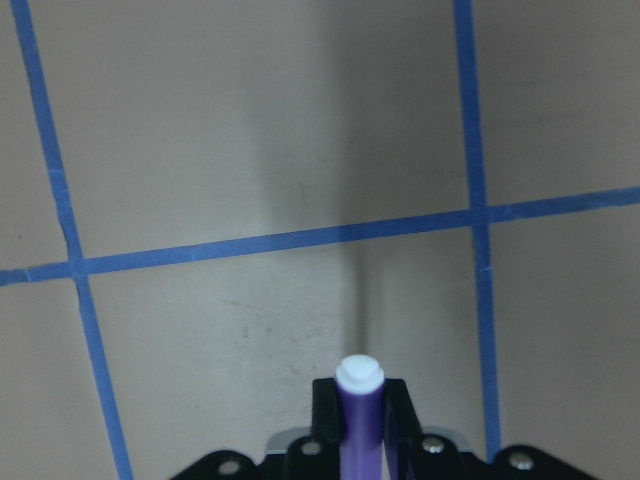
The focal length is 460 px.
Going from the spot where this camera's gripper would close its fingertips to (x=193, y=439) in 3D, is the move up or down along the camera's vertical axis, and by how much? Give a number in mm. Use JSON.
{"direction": "down", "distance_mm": 71}

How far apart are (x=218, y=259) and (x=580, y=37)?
239mm

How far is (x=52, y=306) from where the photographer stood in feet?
0.937

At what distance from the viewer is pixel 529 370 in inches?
11.36

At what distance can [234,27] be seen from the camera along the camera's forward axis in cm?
25.4

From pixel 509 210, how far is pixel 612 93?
0.084 m

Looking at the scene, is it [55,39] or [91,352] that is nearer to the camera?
[55,39]

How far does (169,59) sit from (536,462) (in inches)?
9.98

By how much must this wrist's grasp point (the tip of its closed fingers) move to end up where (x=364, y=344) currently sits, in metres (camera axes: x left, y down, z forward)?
(-0.013, 0.006, 0.127)

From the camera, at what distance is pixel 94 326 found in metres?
0.288

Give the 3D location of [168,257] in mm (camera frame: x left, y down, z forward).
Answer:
(93, 9, 279)

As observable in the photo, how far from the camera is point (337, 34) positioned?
0.254 metres

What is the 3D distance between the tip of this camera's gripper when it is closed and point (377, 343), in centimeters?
12.9

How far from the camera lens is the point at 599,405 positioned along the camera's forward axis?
29.2 centimetres

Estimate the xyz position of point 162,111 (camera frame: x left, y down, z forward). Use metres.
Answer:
(0.091, -0.074, 0.263)

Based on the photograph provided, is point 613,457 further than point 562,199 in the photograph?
Yes

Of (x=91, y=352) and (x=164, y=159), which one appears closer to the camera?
(x=164, y=159)

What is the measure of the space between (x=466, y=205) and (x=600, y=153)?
3.16 inches

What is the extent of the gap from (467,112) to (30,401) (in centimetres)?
32.4

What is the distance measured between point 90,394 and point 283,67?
0.772 ft

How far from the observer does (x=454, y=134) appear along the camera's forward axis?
26.3 centimetres

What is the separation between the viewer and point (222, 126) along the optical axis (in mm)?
264

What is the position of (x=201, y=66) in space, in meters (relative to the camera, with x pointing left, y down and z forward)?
(0.067, -0.098, 0.258)

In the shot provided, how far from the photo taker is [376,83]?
258 mm

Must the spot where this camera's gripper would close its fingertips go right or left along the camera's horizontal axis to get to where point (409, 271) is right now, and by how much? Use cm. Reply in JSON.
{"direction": "right", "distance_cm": 4.0}
